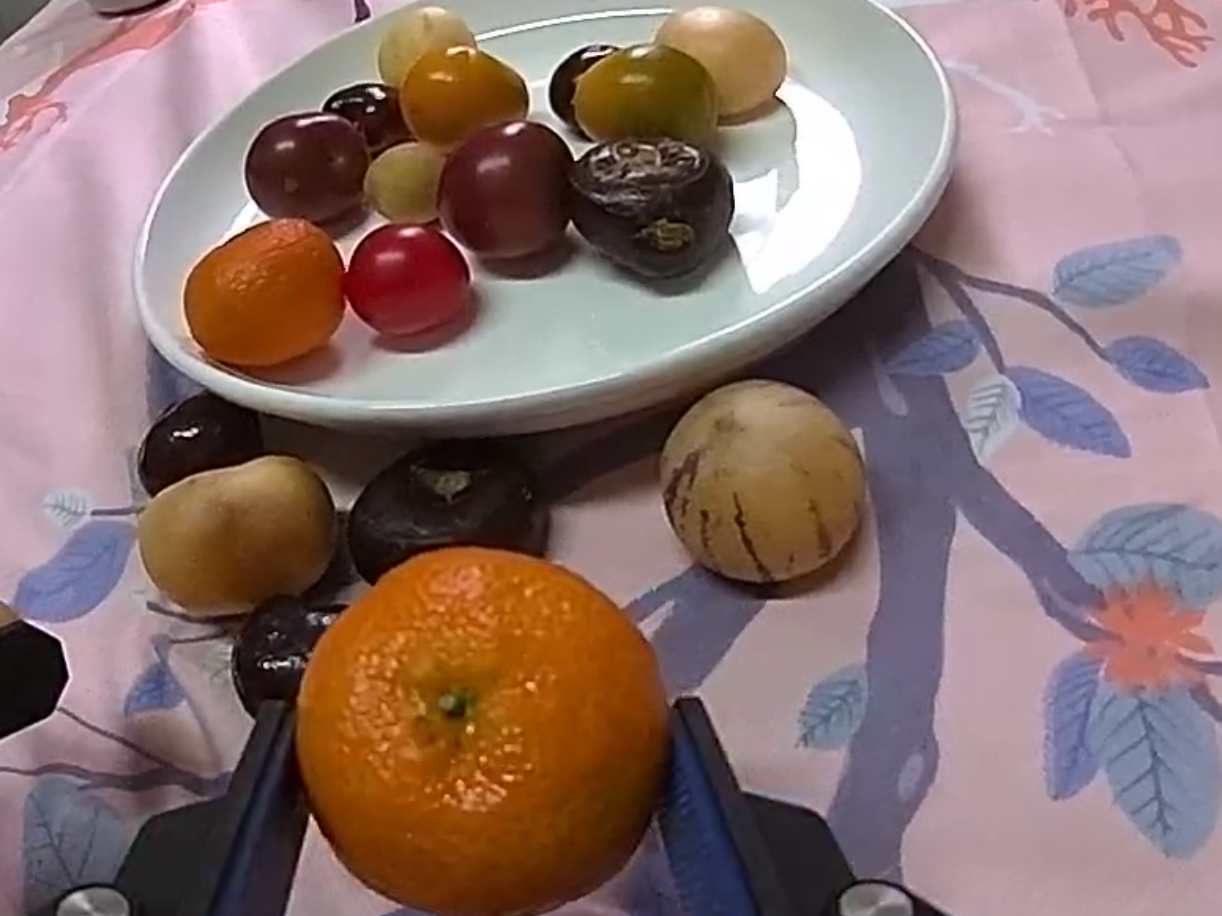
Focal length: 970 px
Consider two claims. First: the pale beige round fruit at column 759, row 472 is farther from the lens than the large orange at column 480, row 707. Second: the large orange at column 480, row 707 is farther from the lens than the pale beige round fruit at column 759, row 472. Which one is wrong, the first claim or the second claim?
the second claim
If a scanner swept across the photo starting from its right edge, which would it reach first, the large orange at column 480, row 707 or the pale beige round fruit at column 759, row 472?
the pale beige round fruit
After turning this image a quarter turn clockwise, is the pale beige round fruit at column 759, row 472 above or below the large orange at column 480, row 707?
below
